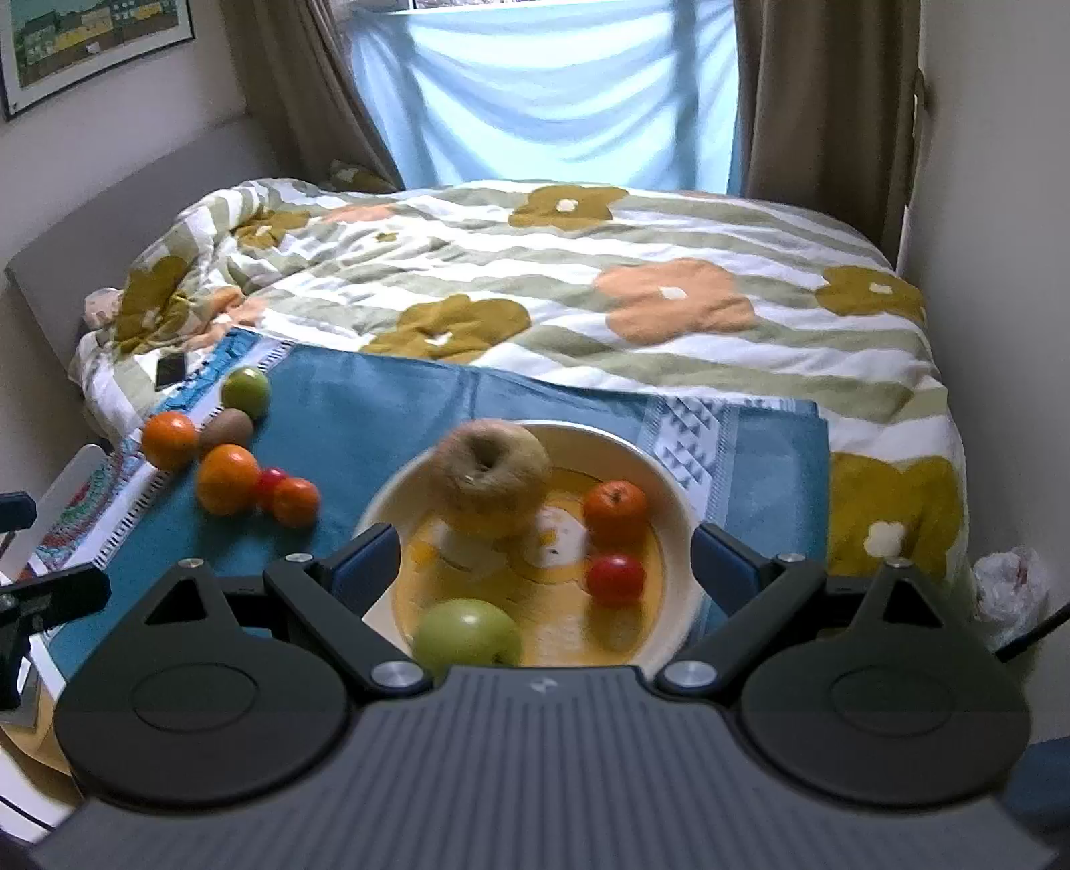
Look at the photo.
Comparing the green apple at (465, 636) with the brown apple at (492, 469), the nearer to the camera is the green apple.
The z-distance from the camera to the red tomato is 256 millimetres.
Side to side, the width of the red tomato is about 33 millimetres.
